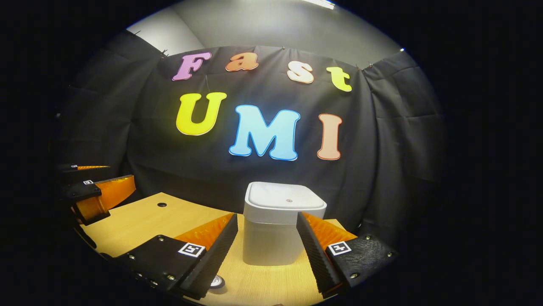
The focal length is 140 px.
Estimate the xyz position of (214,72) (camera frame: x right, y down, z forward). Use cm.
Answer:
(-35.2, -59.6, 63.5)

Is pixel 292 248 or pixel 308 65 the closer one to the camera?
pixel 292 248

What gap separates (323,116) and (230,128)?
518 mm

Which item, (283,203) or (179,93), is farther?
(179,93)

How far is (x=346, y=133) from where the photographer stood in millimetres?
717

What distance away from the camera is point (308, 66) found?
69.2cm

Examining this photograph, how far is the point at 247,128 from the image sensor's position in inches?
25.90

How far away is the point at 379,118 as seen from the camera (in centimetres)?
66.5

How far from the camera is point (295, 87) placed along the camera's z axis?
2.264 feet

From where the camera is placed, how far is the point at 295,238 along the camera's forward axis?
27.0 centimetres

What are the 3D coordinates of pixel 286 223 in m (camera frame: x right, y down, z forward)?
(0.034, 0.164, 0.258)

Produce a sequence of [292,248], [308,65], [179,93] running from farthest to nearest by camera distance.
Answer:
[308,65] → [179,93] → [292,248]

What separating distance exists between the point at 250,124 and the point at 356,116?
671 millimetres

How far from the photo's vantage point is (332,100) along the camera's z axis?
70.7 centimetres

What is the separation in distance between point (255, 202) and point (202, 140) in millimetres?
538

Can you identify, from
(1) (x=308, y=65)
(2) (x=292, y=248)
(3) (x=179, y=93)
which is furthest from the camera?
(1) (x=308, y=65)

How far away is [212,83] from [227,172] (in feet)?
1.961

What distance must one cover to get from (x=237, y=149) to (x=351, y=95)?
0.849 metres

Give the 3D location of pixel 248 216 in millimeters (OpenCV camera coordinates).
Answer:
(-46, 145, 257)

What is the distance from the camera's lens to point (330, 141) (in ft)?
2.322

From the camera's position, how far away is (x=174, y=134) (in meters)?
0.616

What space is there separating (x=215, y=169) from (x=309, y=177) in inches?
19.72
